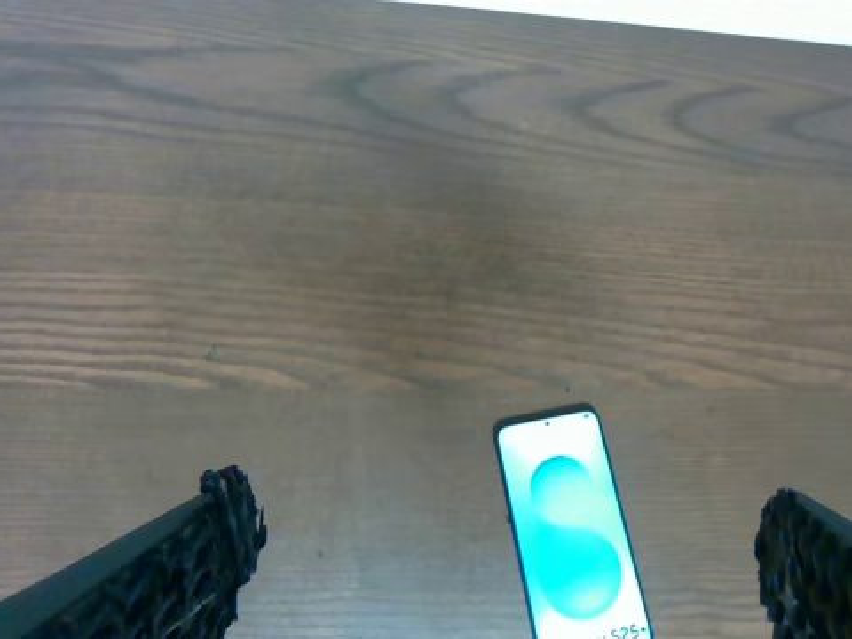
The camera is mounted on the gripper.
Compared with the jaws, the phone at column 561, row 490 is off to the right.
The approach-axis offset between the TCP and the phone at column 561, row 490 is 226 mm.
